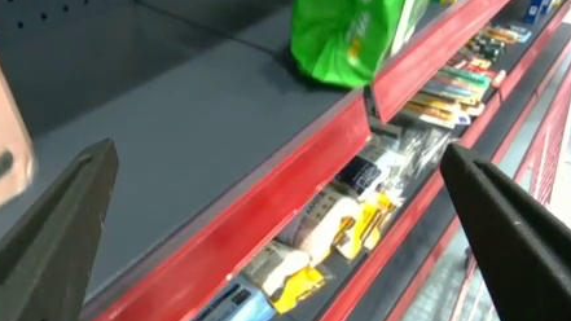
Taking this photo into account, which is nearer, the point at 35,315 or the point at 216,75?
the point at 35,315

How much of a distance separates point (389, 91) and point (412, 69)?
0.049 m

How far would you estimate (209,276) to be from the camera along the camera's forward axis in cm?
24.9

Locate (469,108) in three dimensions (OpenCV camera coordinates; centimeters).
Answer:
(43.2, -12.3, 104.8)

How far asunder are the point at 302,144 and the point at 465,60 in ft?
3.450

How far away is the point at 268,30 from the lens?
0.433 m

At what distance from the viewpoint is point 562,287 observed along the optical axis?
8.1 cm

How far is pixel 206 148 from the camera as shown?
29.0cm

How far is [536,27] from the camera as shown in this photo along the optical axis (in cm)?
141.5

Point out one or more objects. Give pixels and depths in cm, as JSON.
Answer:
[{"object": "grey shelf board", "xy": [187, 104], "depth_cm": 33.0}]

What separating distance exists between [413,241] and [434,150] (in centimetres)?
33.7

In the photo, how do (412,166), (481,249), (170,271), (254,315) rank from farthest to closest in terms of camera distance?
(412,166) → (254,315) → (170,271) → (481,249)

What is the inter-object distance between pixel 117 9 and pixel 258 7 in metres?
0.158

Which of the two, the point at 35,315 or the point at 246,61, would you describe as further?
the point at 246,61

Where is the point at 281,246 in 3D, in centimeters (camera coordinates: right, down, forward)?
(-0.8, 14.1, 69.2)

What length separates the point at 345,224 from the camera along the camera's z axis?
72.6cm

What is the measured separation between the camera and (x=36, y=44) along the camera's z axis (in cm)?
39.7

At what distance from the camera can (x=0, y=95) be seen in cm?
22.3
